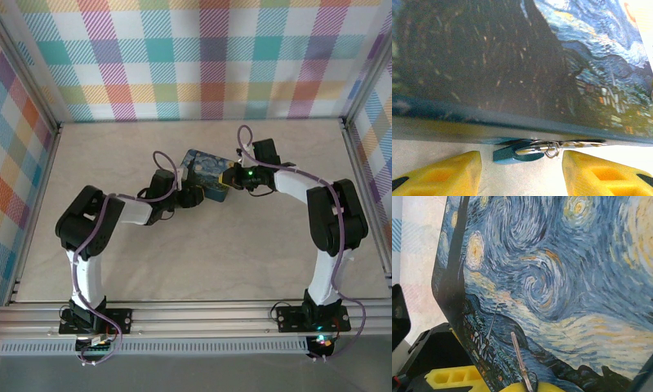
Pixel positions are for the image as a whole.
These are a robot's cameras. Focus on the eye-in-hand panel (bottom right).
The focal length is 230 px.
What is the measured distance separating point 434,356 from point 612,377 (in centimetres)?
16.9

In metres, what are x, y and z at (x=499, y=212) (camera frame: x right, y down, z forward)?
(-0.011, -0.042, 0.122)

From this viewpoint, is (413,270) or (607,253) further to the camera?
(413,270)

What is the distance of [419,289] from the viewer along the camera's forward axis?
0.48 meters

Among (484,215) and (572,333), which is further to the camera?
(484,215)

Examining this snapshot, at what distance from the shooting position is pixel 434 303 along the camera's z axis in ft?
1.34

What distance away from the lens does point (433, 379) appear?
0.494ft

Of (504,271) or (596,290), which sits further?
(504,271)

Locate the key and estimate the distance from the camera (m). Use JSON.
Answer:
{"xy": [521, 363], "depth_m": 0.100}

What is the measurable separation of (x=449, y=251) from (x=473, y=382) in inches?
3.73

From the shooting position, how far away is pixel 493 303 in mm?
125

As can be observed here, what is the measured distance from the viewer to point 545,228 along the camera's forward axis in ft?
0.31

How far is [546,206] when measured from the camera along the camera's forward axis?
0.313 ft

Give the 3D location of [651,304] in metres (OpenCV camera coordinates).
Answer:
(0.036, 0.003, 0.063)

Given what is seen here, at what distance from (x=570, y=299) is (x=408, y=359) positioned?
0.16 metres

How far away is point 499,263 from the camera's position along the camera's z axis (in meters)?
0.12

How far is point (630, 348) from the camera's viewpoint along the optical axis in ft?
0.22

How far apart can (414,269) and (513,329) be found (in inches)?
18.35
